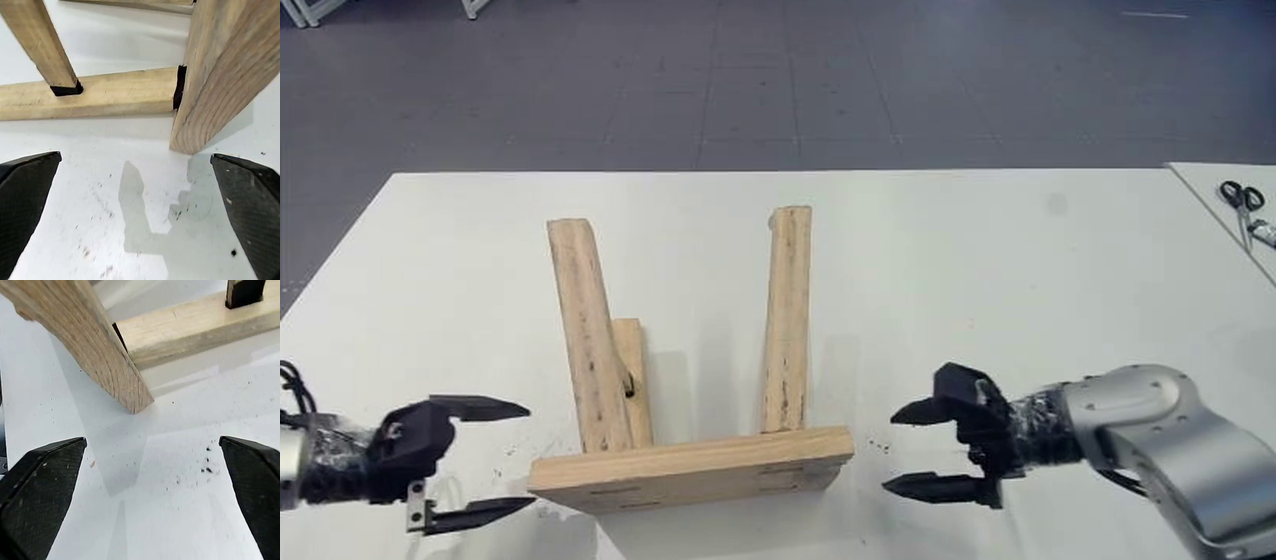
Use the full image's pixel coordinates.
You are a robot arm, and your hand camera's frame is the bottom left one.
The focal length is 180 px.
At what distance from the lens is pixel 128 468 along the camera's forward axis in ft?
0.50

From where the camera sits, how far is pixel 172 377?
16.9 centimetres

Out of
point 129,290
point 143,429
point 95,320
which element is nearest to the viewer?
point 95,320

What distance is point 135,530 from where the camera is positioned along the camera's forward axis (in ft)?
0.45

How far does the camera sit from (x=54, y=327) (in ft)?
0.28

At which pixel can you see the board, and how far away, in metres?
(80, 332), 0.091 metres

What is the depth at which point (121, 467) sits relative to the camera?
15.5 centimetres

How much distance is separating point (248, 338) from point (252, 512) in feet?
0.51

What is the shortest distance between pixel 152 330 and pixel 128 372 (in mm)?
63

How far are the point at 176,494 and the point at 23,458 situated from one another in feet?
0.36

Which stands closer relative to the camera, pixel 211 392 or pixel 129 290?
pixel 211 392

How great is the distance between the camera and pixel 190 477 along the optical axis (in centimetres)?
14.0

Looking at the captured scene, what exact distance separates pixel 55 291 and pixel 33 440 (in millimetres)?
155

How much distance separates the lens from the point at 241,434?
140mm

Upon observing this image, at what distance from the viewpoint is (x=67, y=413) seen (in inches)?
7.41

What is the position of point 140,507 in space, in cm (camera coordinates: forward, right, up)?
(14.2, 0.0, -7.1)

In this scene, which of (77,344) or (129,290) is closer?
(77,344)

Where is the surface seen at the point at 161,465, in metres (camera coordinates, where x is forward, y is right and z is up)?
(0.146, 0.019, -0.038)
